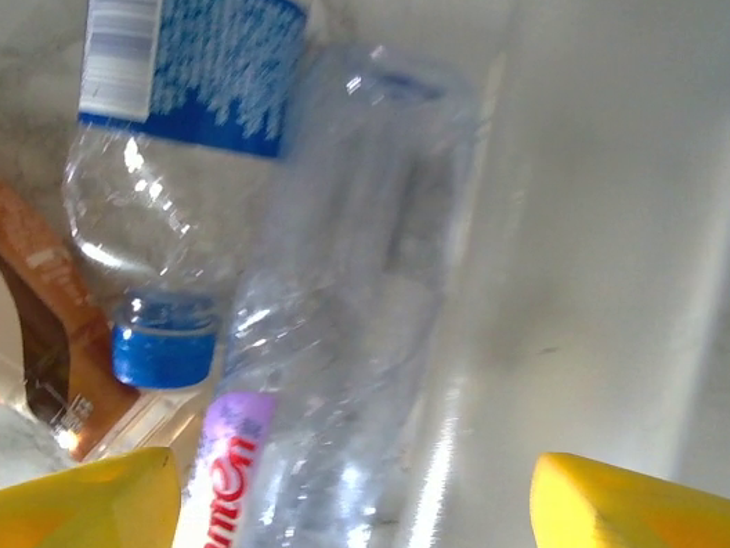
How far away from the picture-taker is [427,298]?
0.571 ft

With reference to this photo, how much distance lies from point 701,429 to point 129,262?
0.172 m

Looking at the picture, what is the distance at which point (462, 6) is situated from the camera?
163 mm

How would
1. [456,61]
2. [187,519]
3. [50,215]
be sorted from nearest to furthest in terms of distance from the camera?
[187,519] → [456,61] → [50,215]

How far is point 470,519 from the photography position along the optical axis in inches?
7.05

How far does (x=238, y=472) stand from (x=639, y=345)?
0.121 meters

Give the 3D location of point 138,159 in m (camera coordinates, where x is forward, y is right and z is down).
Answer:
(0.130, -0.055, -0.028)

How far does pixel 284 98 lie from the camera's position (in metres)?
0.142

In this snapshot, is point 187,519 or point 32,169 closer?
point 187,519

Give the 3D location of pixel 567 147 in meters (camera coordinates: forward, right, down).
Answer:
(0.162, 0.060, -0.038)

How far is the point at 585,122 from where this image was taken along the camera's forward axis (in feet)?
0.528

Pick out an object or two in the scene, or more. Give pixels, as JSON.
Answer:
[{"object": "purple-labelled clear bottle", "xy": [311, 348]}]

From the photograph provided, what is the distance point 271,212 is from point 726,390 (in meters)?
0.143

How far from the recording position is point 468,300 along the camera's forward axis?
0.564ft

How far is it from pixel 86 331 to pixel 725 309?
19.1 cm

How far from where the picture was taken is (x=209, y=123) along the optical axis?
0.129 meters

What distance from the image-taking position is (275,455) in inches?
5.66
